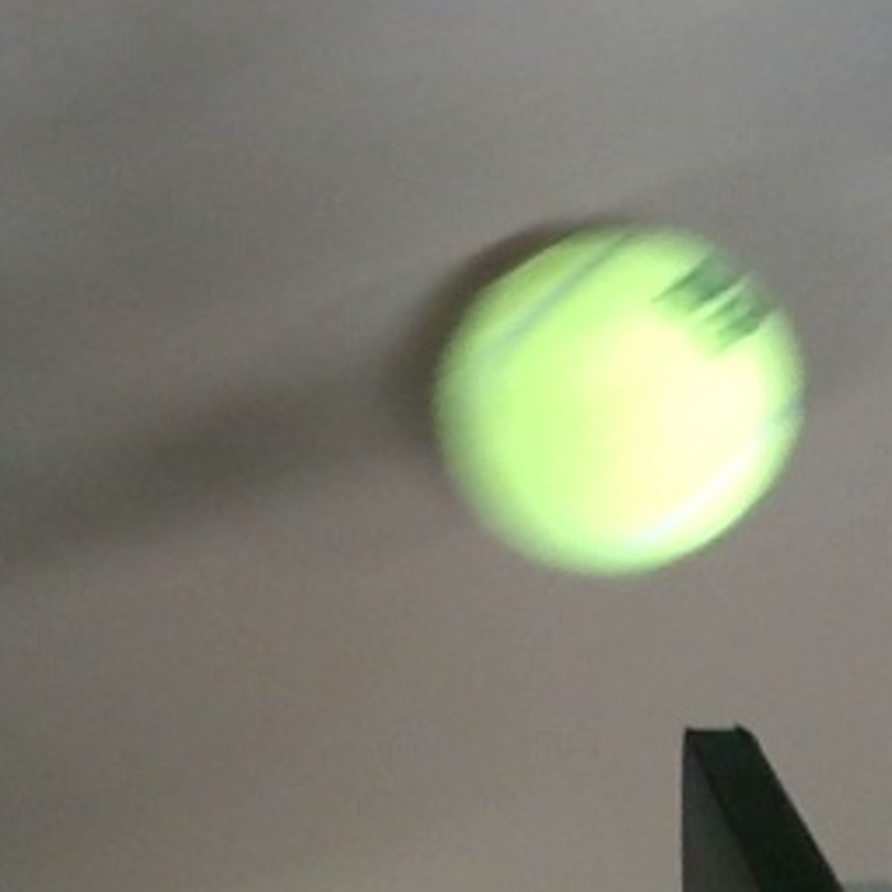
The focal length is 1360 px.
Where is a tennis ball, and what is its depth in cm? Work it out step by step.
Location: (620, 383)
Opposite edges: (519, 266), (719, 532)
Size in the image = sqrt((719 - 519)**2 + (532 - 266)**2) = 333 px
True size ~ 6.6 cm
Distance from the camera = focal length * true size / size in the image = 1360 * 6.6 / 333 = 27.0 cm
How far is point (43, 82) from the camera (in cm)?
28.2
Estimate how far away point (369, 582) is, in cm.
33.1
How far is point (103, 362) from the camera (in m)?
0.30
